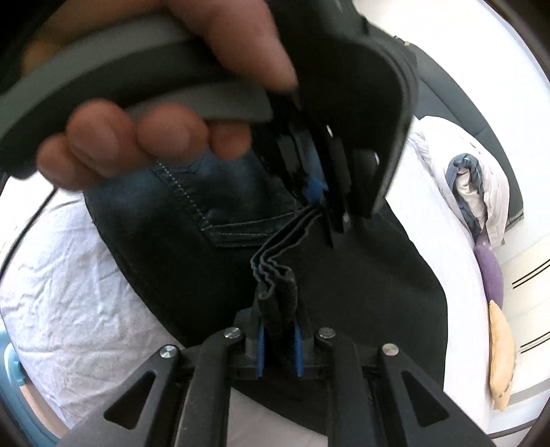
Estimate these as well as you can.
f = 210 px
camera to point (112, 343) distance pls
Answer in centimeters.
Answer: 9.4 centimeters.
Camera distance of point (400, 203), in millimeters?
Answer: The camera is 401 millimeters from point (400, 203).
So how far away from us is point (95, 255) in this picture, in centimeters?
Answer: Maybe 11.2 centimeters.
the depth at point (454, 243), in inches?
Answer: 22.2 inches from the camera.
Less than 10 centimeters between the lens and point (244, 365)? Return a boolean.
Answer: True
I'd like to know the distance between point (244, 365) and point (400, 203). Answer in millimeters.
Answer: Somewhere around 452 millimeters.
